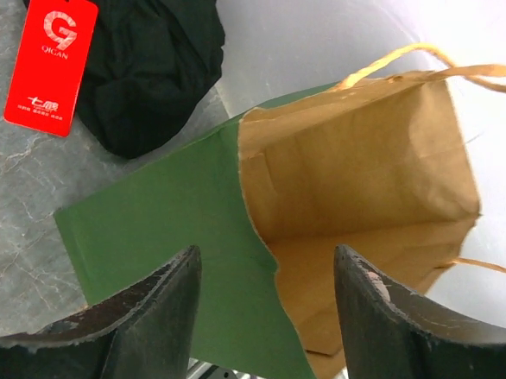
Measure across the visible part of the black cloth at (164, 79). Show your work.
Actual size ~ 14.2 cm
Edge pixels: (82, 79), (217, 79)
Apparent size = 217 - 82 = 135 px
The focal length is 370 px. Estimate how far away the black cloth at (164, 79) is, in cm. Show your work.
Depth = focal length * actual size / apparent size = 370 * 14.2 / 135 = 38.9 cm
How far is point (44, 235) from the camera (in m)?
0.318
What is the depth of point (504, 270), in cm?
38.9
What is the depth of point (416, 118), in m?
0.286
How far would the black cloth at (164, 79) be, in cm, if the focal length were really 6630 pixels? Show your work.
Depth = focal length * actual size / apparent size = 6630 * 14.2 / 135 = 697.4 cm
